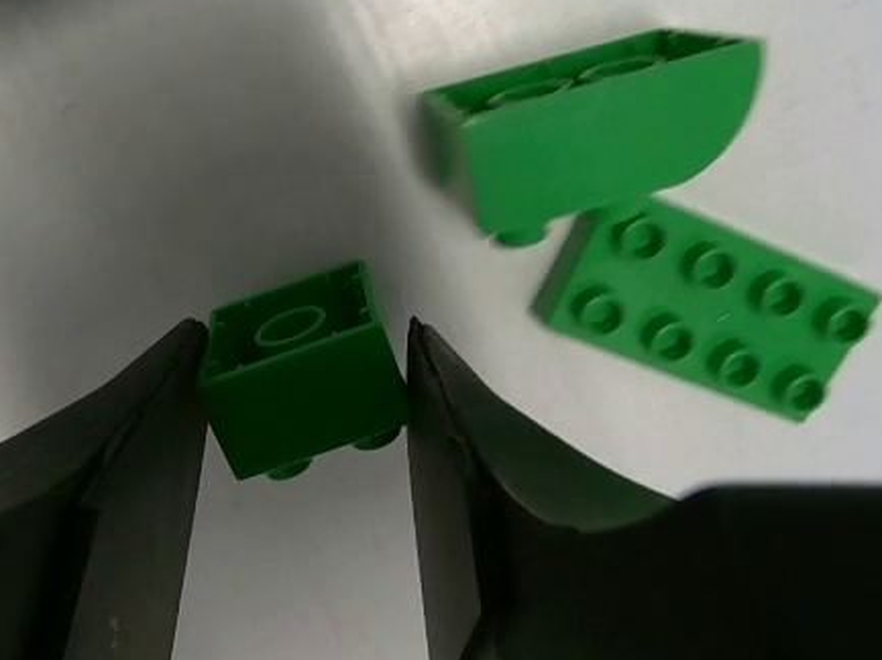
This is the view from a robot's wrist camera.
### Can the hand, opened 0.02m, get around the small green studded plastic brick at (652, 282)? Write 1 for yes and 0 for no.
0

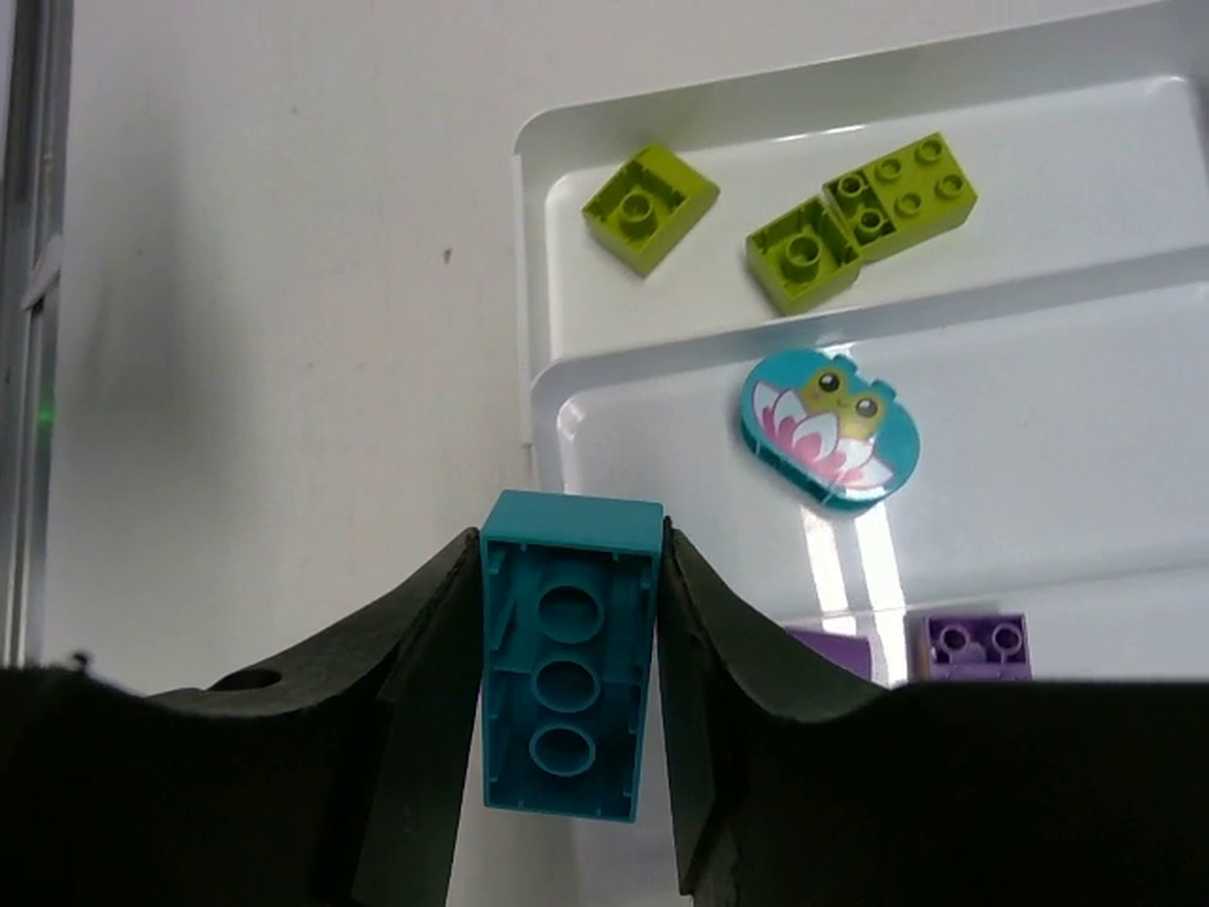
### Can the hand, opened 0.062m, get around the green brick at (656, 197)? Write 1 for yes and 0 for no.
1

